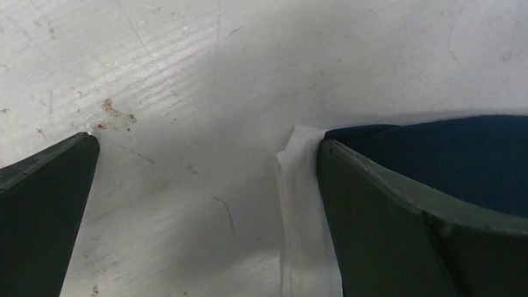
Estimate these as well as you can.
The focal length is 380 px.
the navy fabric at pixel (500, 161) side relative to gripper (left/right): Right.
